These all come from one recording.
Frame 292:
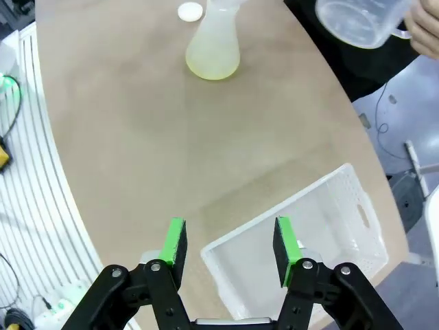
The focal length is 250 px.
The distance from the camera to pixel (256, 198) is 428 millimeters.
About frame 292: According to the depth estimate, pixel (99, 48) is 430 millimeters from the camera.
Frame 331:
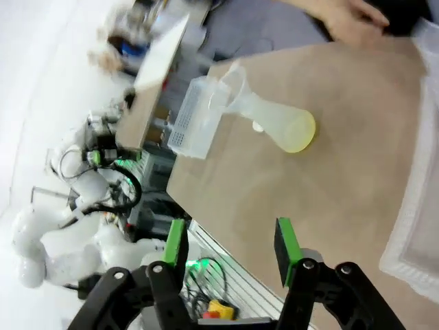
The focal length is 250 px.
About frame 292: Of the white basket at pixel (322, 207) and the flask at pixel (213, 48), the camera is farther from the white basket.
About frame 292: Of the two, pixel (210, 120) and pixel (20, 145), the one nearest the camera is pixel (210, 120).
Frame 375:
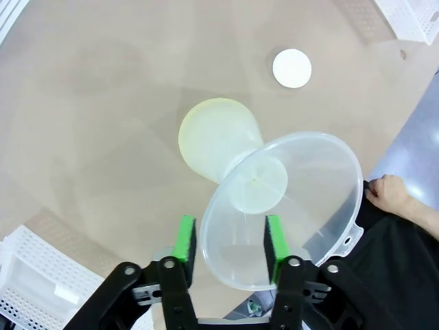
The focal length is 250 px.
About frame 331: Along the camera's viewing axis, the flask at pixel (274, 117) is 462 millimeters out.
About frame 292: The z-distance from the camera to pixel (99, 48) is 431 millimeters.
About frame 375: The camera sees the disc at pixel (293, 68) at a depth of 305 millimeters.
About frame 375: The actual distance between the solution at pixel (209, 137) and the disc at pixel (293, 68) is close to 148 millimeters.
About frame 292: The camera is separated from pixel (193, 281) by 393 millimeters.
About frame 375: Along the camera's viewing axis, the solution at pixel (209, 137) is 321 millimeters out.
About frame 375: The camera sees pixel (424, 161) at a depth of 1606 millimeters.
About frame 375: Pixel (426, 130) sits 1509 millimeters from the camera.
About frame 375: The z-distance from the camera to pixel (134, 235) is 347 millimeters.
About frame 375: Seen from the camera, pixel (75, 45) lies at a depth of 251 millimeters.
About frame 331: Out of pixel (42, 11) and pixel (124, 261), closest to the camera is pixel (124, 261).
